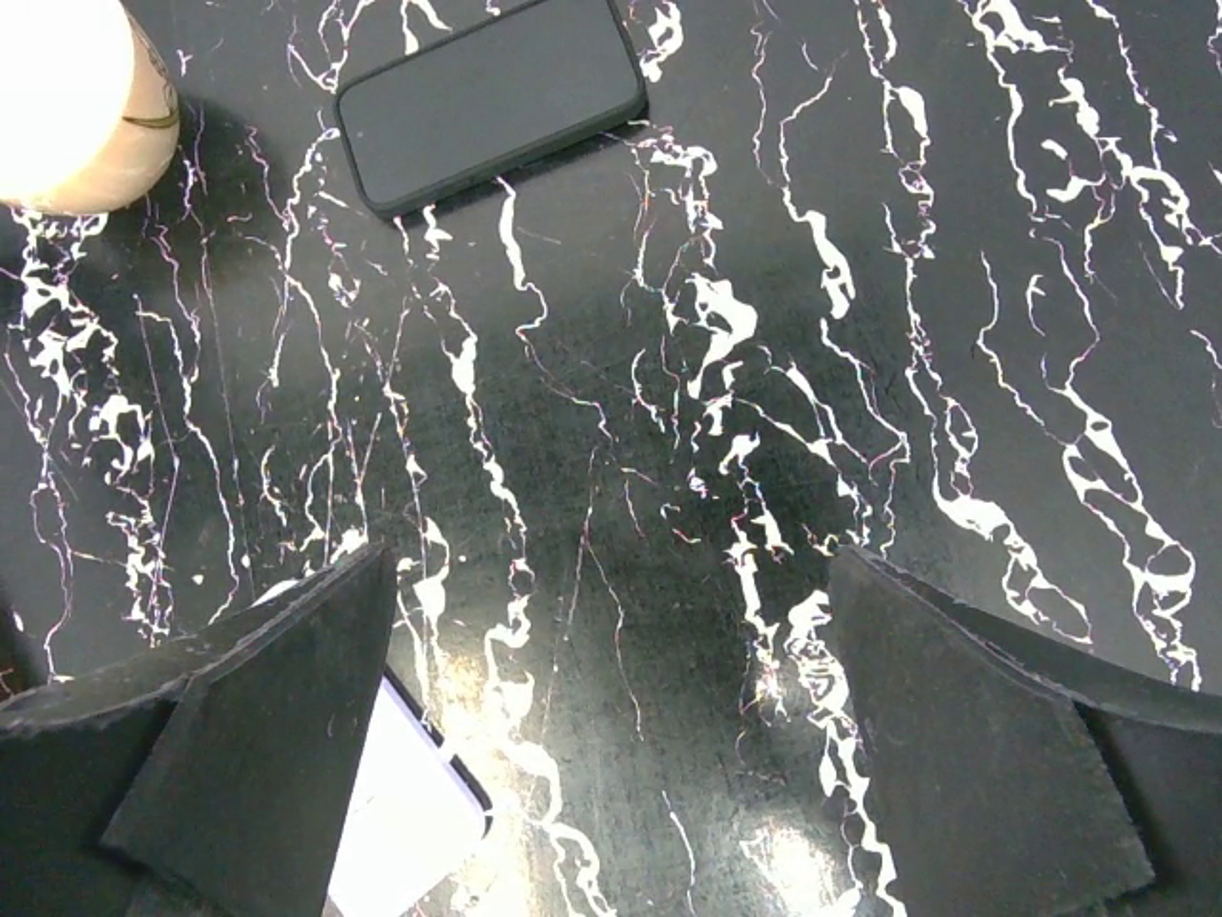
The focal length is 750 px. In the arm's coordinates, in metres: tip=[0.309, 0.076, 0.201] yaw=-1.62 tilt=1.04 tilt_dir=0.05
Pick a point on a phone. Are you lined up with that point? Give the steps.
Phone: at (545, 75)
Spot straight below the gripper: (687, 579)
Error right in the image ≈ -0.061 m
Error up in the image ≈ 0.242 m
Image right, in the arm's axes = (cos(yaw), sin(yaw)) = (cos(-1.62), sin(-1.62)) = (-0.049, -0.999)
Image up, in the arm's axes = (-sin(yaw), cos(yaw)) = (0.999, -0.049)
Move = error right × image right + error up × image up = -0.061 × (-0.049, -0.999) + 0.242 × (0.999, -0.049) = (0.245, 0.049) m
Goal = tip + move = (0.309, 0.076) + (0.245, 0.049) = (0.554, 0.125) m
Distance to move = √(0.245² + 0.049²) = 0.250 m
Lined up (within 0.02 m)? 0.250 ≥ 0.02, so no
